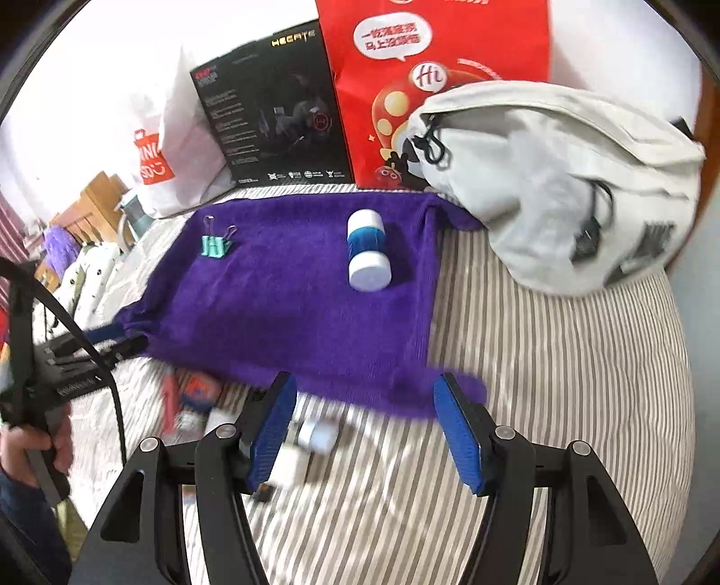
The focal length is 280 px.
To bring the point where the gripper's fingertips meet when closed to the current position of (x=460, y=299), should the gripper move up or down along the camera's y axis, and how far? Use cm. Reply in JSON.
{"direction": "up", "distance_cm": 4.2}

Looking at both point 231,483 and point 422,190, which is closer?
point 231,483

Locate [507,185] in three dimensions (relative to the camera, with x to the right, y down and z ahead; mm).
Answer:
(111, -95, 182)

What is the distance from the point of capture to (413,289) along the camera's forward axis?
24.4 centimetres

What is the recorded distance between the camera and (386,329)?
227 mm

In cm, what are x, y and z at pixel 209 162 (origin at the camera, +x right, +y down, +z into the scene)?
(-25.3, -23.2, 35.2)

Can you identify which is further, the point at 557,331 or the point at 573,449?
the point at 557,331

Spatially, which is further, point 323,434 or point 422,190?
point 422,190

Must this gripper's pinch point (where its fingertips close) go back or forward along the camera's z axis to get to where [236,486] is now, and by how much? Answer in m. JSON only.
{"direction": "back", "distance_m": 0.075}

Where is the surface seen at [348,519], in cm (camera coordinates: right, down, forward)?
(-1.2, 15.1, 15.3)

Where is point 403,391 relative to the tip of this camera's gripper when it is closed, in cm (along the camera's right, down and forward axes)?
(2.2, 1.6, 3.5)

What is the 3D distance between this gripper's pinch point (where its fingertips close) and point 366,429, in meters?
0.081

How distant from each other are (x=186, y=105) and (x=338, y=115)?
234mm

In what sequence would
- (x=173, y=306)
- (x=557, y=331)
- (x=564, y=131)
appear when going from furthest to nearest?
(x=173, y=306)
(x=557, y=331)
(x=564, y=131)

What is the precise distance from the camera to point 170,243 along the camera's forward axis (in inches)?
14.68

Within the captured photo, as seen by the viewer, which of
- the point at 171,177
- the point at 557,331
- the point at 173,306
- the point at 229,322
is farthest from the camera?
the point at 171,177

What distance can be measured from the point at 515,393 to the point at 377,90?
30.9cm

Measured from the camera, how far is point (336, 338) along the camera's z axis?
230mm

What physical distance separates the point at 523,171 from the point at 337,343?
19.8 cm

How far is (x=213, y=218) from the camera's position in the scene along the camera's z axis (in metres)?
0.325

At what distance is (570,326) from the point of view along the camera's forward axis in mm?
205

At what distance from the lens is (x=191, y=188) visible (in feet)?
1.191

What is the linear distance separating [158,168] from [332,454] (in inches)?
17.84

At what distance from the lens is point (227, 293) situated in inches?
10.96

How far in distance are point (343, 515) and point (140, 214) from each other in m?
0.671

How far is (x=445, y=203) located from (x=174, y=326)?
32.5cm

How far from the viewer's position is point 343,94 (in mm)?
237
